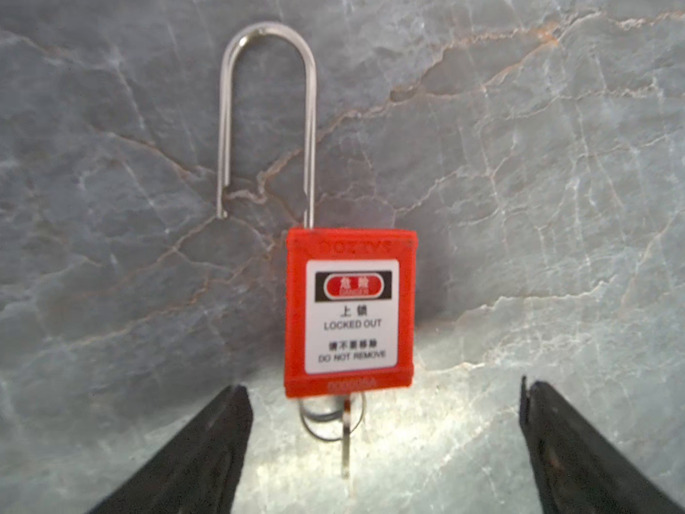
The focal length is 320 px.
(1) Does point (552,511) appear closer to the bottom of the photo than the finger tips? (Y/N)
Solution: Y.
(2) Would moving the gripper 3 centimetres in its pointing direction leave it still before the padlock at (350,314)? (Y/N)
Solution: N.
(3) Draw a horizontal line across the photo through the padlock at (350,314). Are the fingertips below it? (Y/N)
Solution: Y.
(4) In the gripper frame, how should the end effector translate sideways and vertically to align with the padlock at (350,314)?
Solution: It's 0.8 centimetres to the left and 2.3 centimetres up in the gripper's frame.
